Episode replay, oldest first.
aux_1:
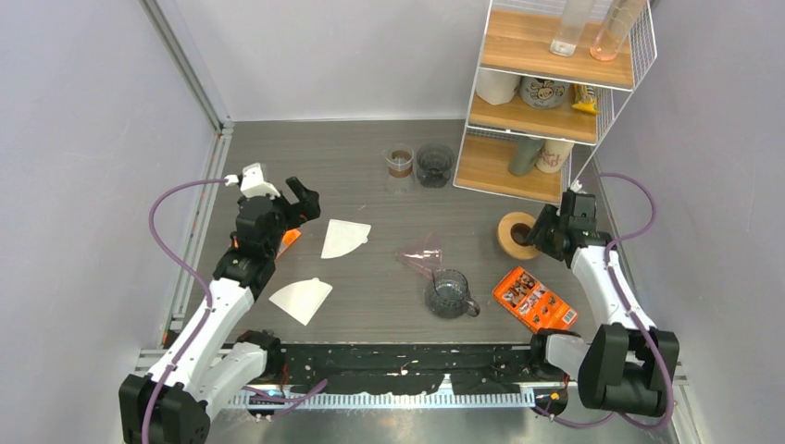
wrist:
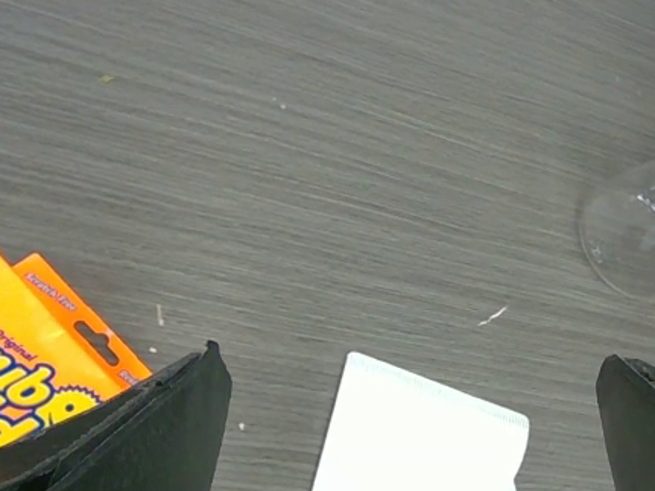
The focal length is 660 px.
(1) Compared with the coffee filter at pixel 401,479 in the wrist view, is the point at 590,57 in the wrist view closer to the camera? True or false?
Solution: False.
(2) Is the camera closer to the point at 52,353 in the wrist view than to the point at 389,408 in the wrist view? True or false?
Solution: True.
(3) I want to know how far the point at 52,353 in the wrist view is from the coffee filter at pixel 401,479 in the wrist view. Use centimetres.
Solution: 17.5 centimeters.
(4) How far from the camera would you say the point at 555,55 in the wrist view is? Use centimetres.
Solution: 48.6 centimeters.
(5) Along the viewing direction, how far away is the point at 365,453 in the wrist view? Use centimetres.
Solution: 33.3 centimeters.
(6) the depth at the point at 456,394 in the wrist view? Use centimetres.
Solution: 35.9 centimeters.
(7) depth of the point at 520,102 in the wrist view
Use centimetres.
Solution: 45.7 centimeters.
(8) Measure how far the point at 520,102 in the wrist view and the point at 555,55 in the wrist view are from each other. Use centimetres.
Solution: 6.3 centimeters.
